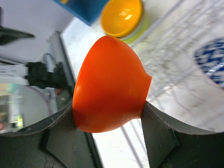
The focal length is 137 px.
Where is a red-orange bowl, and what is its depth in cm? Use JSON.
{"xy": [109, 86], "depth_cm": 11.4}
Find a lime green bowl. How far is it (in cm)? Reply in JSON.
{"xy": [139, 33], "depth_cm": 34.7}
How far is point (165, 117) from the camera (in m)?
0.094
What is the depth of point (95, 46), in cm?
12.0
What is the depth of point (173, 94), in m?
0.321
